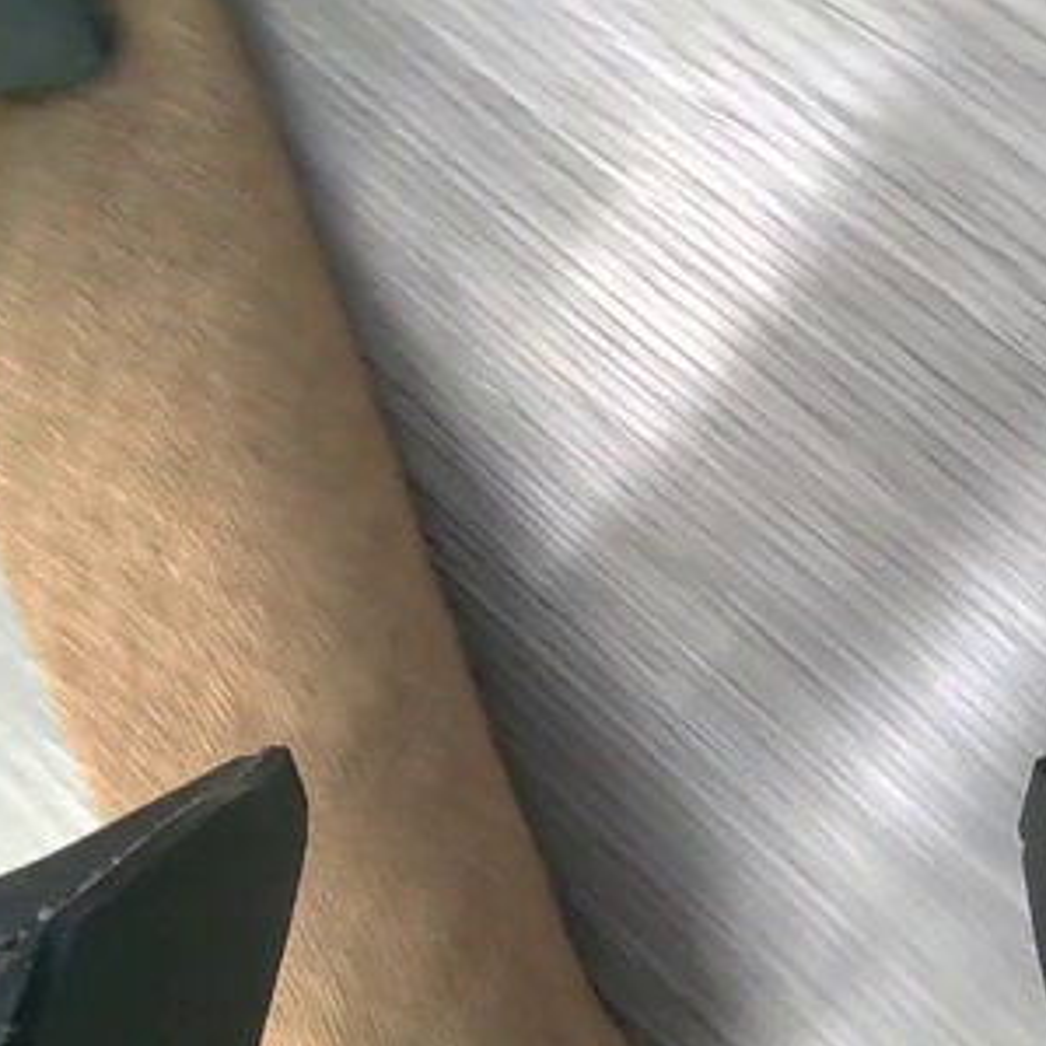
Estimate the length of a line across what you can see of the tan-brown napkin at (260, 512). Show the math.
Actual span ≈ 5.6 cm
Opposite edges: (19, 607), (393, 460)
Span in the image = √((393 - 19)² + (607 - 460)²) = 402 px
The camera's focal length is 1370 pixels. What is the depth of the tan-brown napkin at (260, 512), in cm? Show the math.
Depth = focal length · actual span / span in the image = 1370 · 5.6 / 402 = 19.1 cm
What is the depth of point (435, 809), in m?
0.180
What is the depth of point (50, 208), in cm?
17.7
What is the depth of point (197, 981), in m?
0.119
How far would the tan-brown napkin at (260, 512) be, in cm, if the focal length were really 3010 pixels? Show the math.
Depth = focal length · actual span / span in the image = 3010 · 5.6 / 402 = 41.9 cm
